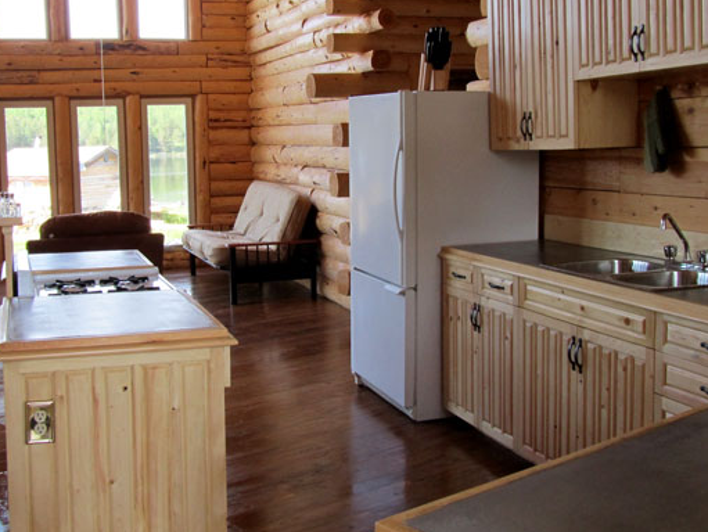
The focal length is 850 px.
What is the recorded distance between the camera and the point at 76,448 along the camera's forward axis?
2440mm

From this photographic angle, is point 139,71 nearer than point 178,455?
No

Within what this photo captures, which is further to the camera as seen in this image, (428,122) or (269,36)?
(269,36)

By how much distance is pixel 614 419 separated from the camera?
329 centimetres

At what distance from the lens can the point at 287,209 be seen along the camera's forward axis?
26.1ft

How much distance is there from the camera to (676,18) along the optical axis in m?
3.16

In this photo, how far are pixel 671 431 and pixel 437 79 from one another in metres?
3.25

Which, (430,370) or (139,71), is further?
(139,71)

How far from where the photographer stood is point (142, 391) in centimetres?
250

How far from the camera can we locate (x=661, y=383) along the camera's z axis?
304cm

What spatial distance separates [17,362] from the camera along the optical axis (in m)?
2.35

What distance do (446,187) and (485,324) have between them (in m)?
0.75

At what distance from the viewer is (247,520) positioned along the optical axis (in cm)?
337

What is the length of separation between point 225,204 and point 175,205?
602mm

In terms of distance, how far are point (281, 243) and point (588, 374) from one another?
15.1ft

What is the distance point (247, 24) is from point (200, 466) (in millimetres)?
8372

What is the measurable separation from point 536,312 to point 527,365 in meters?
0.25

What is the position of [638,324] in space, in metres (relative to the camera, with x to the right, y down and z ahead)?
(1.02, 0.21, 3.13)

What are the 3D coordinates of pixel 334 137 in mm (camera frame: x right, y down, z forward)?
(-156, -1024, 6747)

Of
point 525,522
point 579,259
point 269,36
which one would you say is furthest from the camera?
point 269,36

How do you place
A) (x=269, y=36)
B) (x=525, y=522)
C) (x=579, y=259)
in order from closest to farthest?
(x=525, y=522) < (x=579, y=259) < (x=269, y=36)

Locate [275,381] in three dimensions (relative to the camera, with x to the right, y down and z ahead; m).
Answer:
(-0.49, 0.71, 5.23)

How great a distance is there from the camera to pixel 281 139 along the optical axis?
9.08 m
